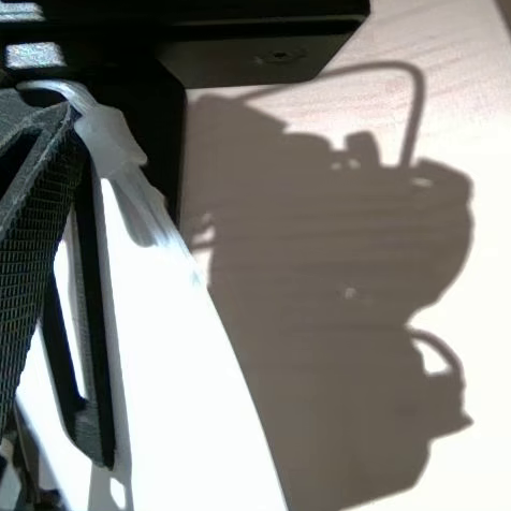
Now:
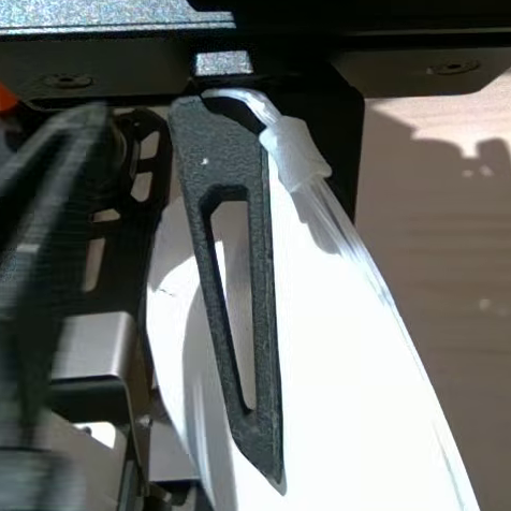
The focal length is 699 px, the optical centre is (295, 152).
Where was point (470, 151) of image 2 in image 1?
[339, 144]
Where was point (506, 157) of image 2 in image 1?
[373, 148]
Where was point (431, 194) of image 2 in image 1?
[306, 181]
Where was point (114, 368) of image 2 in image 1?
out of view
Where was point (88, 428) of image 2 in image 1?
out of view
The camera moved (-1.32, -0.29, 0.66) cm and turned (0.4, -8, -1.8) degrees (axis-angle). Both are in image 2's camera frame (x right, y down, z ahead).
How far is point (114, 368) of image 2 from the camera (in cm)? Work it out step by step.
Same point in image 1: out of view, so can't triangulate
Depth ≈ 52.0 cm
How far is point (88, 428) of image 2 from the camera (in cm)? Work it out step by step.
Same point in image 1: out of view, so can't triangulate
Depth ≈ 50.3 cm
